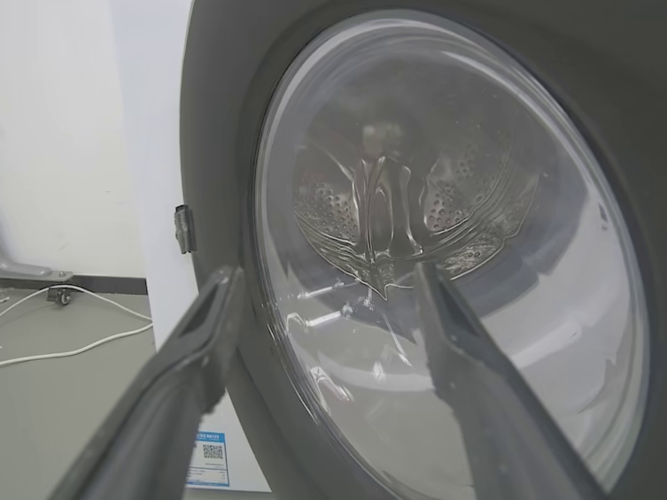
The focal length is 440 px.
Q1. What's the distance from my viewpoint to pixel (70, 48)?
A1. 927 millimeters

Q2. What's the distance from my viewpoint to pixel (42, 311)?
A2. 1111 millimeters

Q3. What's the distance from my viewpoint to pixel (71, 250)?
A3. 1141 millimeters

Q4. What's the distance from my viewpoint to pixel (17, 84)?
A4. 962 millimeters

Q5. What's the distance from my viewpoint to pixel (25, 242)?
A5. 1132 millimeters

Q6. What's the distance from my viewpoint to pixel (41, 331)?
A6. 1035 millimeters

